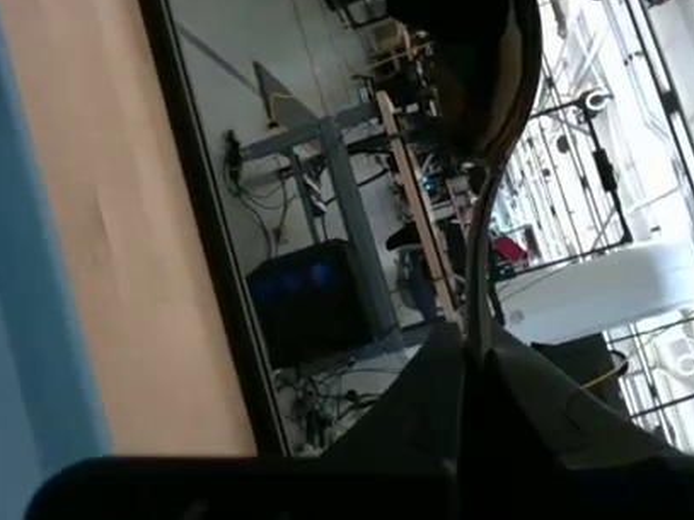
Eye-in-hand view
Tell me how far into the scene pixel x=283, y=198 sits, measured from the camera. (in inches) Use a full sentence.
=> The camera is separated from pixel x=283, y=198 by 124.7 inches.
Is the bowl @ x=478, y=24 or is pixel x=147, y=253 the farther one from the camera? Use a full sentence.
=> Depth comparison of the bowl @ x=478, y=24 and pixel x=147, y=253: the farther is pixel x=147, y=253.
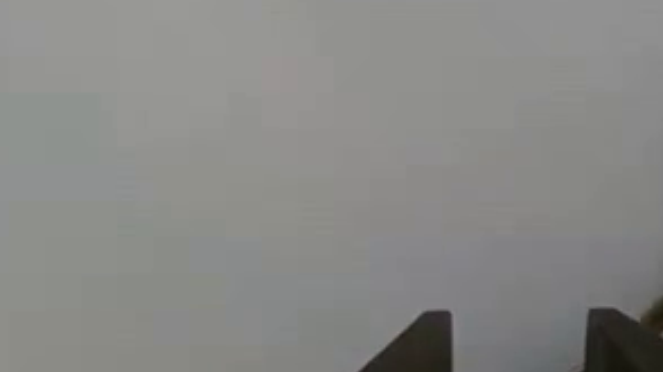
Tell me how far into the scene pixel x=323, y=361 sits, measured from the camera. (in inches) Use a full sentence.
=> The camera is separated from pixel x=323, y=361 by 5.2 inches.
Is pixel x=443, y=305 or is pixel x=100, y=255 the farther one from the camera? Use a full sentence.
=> Depth comparison of pixel x=443, y=305 and pixel x=100, y=255: the farther is pixel x=100, y=255.
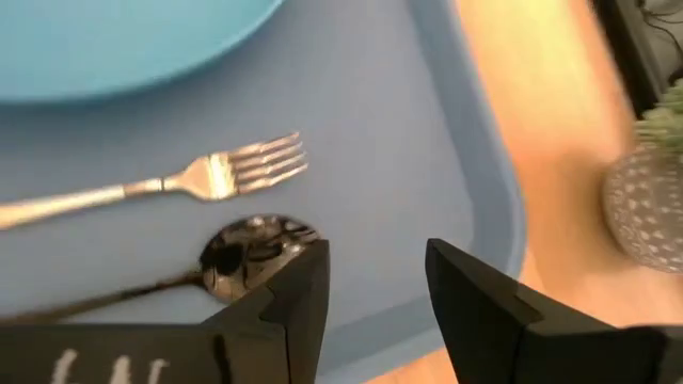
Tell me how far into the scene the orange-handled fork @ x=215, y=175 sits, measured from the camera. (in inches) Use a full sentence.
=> The camera is separated from the orange-handled fork @ x=215, y=175 by 6.3 inches.
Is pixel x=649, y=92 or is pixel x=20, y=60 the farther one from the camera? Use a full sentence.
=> Depth comparison of pixel x=649, y=92 and pixel x=20, y=60: the farther is pixel x=649, y=92.
